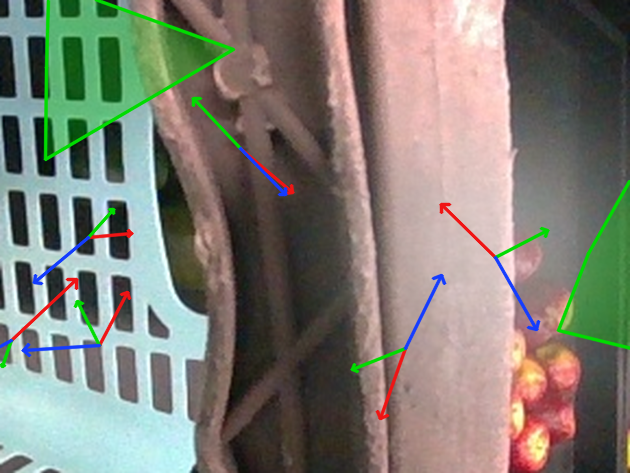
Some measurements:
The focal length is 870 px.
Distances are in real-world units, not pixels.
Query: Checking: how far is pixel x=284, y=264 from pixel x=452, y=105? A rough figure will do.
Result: about 2 centimetres
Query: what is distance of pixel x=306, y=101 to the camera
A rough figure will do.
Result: about 7 centimetres
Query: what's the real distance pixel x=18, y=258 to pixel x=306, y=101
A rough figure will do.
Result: about 26 centimetres
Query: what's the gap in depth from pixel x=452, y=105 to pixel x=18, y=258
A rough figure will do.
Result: about 24 centimetres
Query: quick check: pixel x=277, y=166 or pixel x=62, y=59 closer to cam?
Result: pixel x=277, y=166
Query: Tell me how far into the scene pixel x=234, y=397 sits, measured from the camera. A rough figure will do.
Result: about 7 centimetres
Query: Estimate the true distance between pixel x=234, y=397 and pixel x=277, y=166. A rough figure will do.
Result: about 2 centimetres
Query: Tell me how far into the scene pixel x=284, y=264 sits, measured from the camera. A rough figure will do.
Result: about 7 centimetres
